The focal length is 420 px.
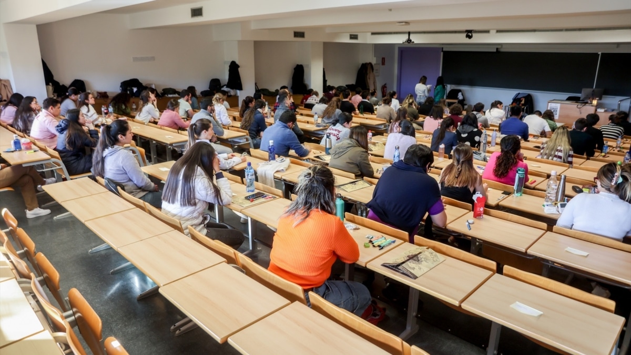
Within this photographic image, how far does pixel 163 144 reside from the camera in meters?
8.24

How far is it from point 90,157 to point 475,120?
18.8 ft

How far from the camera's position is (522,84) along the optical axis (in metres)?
14.8

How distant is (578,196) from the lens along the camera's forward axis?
347 cm

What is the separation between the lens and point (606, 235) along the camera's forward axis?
3336mm

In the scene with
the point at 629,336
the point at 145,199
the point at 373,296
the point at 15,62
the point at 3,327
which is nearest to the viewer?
the point at 3,327

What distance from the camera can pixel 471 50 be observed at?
1573cm

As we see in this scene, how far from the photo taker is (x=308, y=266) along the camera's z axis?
272 cm

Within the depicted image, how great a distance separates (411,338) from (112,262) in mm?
3100

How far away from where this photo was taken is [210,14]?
8797mm

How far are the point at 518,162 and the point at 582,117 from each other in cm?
985

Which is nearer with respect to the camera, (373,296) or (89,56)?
(373,296)

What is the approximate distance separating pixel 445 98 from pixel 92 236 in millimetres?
13935

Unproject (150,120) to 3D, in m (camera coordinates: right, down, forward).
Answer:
(-3.53, -1.23, 9.02)

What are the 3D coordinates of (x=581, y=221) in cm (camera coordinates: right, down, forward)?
(216, 35, 342)

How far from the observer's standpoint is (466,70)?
1603 centimetres

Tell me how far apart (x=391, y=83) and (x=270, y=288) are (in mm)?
17035

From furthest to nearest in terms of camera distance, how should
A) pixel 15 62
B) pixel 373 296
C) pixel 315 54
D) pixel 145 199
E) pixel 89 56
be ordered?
pixel 315 54 > pixel 89 56 > pixel 15 62 > pixel 145 199 > pixel 373 296

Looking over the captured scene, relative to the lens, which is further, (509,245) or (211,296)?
(509,245)

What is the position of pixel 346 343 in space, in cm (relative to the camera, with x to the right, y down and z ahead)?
(16, 84, 212)

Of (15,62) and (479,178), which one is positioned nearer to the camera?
(479,178)

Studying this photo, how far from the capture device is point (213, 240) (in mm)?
3543

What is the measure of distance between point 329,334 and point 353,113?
348 inches
